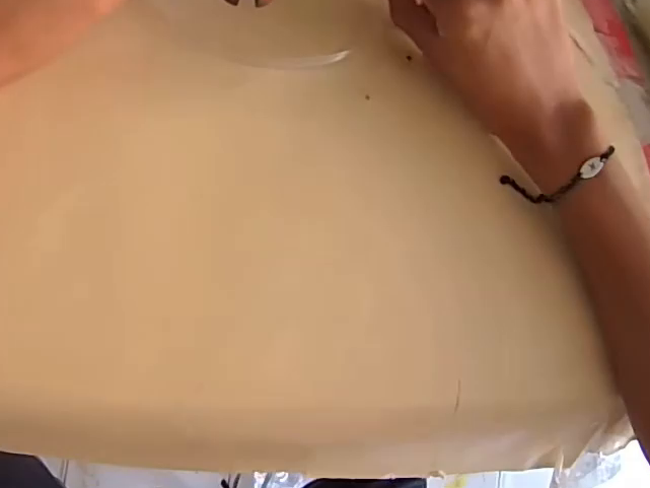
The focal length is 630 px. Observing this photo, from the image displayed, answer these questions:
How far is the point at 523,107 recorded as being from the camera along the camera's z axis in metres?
0.306

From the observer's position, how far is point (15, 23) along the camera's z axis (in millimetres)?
234

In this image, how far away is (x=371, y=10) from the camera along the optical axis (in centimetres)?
35.1

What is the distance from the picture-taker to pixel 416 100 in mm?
339

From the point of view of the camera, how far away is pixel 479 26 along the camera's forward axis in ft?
0.913

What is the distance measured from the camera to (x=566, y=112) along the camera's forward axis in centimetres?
31.0

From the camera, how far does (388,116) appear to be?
327 mm
